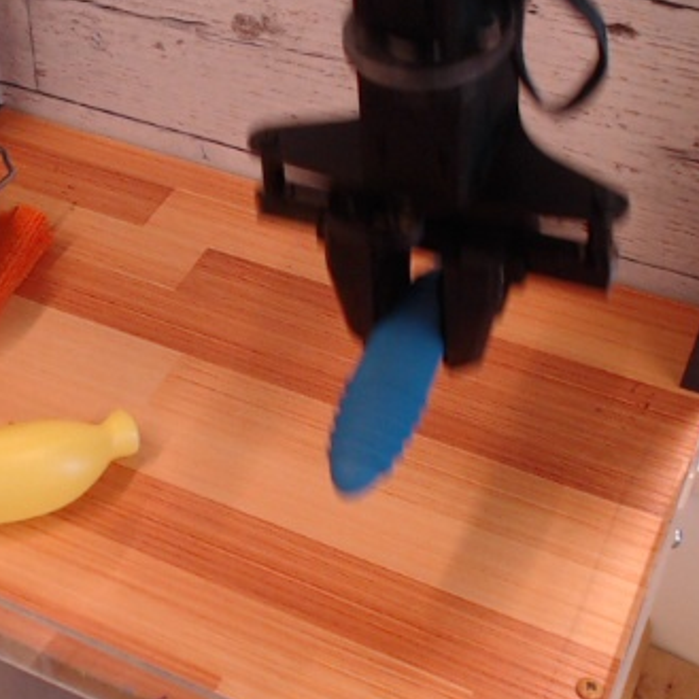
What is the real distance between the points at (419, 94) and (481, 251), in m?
0.050
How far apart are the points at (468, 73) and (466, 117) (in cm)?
1.7
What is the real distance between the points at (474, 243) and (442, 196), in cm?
1.7
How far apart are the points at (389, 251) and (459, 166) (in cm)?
6.1
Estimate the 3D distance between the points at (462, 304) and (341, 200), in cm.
4.4
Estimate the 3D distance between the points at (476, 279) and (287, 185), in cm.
6.2
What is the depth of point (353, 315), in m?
0.385
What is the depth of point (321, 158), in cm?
35.1
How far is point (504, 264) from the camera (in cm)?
34.2
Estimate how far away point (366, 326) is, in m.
0.387
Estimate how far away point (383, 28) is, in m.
0.304
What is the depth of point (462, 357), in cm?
37.8
